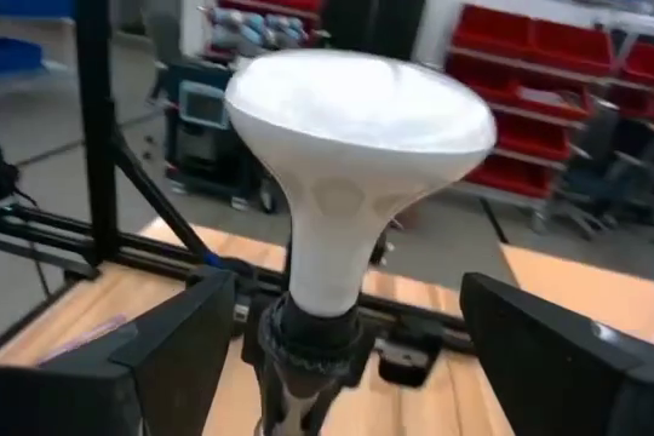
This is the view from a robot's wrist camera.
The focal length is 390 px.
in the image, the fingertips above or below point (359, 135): below
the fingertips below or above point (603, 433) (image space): above
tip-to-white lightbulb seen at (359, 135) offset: 0 cm right, 4 cm up and 2 cm forward
